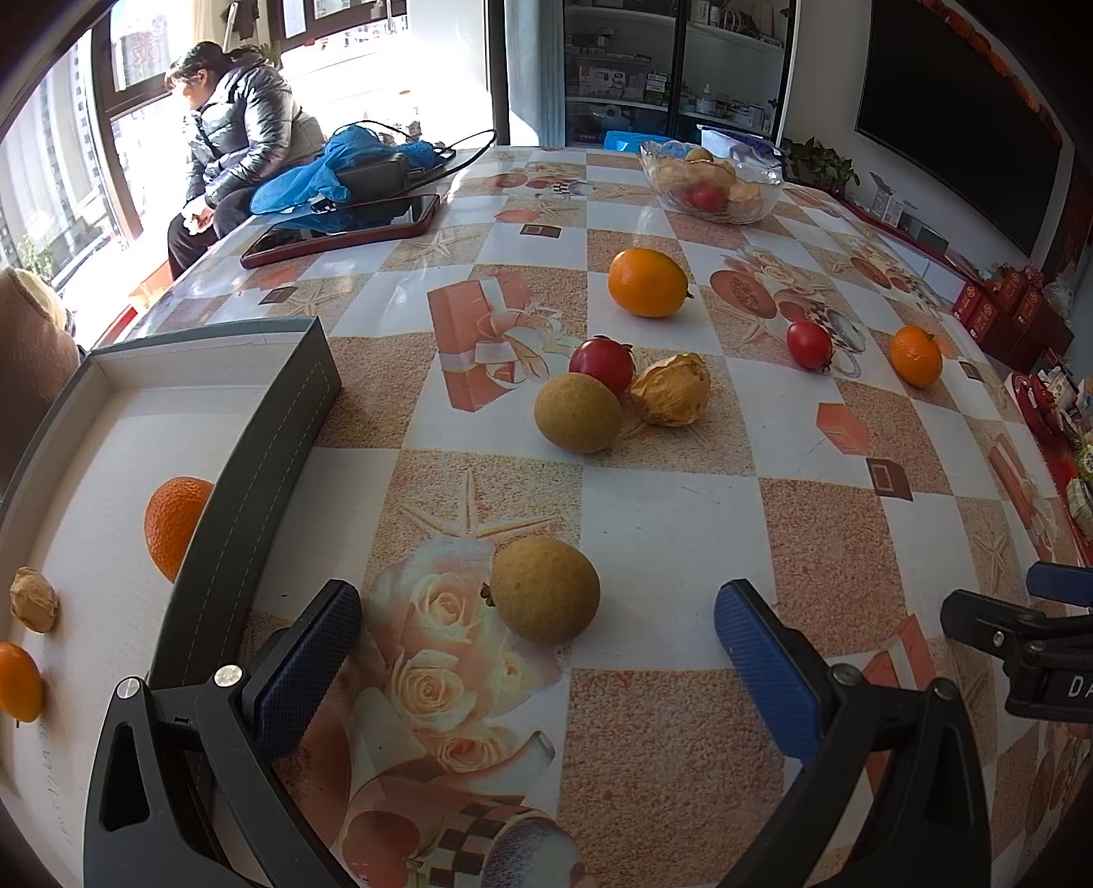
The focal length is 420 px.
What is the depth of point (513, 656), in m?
0.10
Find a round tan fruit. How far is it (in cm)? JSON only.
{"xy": [545, 589], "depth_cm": 9.2}
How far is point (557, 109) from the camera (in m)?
1.08
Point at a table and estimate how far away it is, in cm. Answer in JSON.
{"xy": [670, 533], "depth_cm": 12.3}
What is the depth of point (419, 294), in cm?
20.0
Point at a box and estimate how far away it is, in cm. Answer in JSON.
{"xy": [287, 438], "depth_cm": 12.4}
